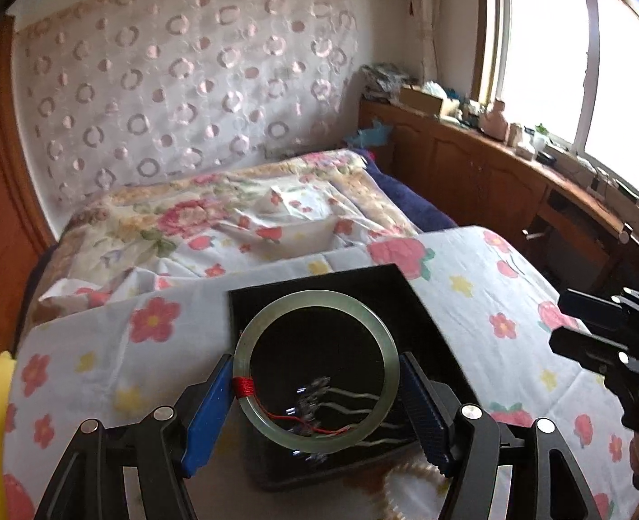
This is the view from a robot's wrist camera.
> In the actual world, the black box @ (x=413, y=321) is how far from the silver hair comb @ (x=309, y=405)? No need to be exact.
4 in
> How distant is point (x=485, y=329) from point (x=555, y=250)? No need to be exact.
57 in
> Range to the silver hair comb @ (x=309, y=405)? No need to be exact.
6 in
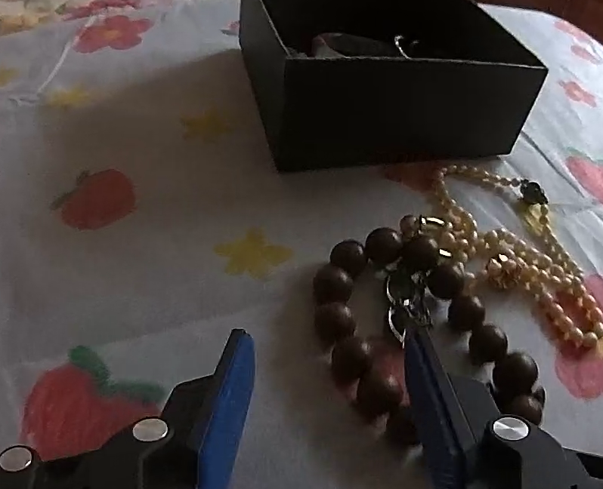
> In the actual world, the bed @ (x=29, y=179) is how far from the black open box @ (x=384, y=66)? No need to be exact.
6 in
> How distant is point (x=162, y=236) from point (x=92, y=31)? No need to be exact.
8 in
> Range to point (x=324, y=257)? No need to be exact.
7 in
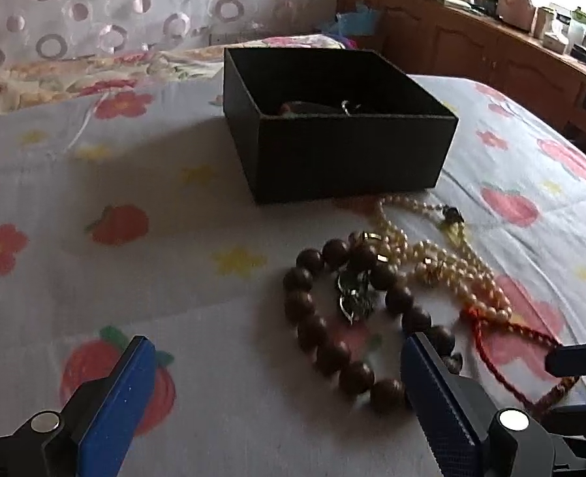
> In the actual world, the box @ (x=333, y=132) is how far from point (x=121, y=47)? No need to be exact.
78 in
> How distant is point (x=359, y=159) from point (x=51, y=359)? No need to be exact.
8 in
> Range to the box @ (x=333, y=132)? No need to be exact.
8 in
